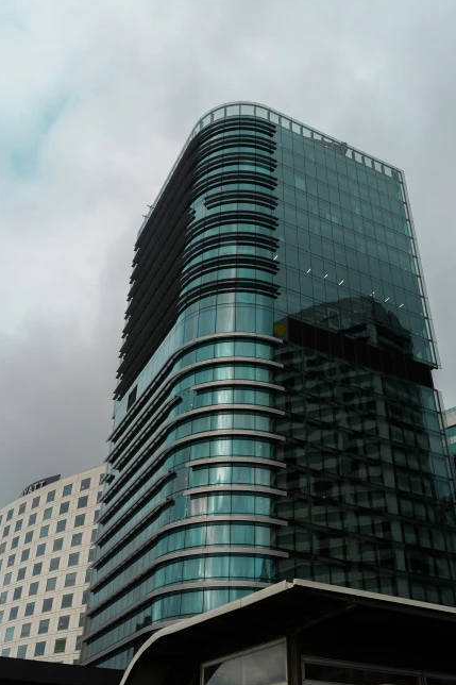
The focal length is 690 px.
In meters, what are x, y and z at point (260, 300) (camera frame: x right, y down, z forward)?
(3.52, -4.47, 73.61)

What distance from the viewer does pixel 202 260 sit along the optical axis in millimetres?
77170

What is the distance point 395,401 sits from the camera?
77825 mm

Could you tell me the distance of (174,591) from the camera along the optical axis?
195 ft

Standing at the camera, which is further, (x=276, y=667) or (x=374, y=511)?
(x=374, y=511)

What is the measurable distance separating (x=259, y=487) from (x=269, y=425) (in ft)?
21.5

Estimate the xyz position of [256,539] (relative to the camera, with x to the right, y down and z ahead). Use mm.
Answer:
(2537, 17430, 60396)

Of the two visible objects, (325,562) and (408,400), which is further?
(408,400)

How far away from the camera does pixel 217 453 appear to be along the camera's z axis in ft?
212

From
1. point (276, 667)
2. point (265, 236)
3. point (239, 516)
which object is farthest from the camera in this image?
point (265, 236)

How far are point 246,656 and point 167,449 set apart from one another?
51242mm

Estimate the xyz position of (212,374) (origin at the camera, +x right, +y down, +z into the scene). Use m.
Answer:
(-1.60, 3.28, 69.54)

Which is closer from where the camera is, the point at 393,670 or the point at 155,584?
the point at 393,670

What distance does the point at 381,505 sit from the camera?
6953 cm

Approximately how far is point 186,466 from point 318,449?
13.4 metres

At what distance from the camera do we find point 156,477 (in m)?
70.3

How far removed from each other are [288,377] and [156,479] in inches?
670

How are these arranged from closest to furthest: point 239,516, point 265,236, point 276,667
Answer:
point 276,667 → point 239,516 → point 265,236

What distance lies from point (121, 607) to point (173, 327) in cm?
3073

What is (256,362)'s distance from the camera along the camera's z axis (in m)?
69.2

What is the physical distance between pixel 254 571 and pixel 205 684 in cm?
4012

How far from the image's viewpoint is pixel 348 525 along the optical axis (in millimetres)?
66071

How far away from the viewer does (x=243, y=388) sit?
68004 millimetres
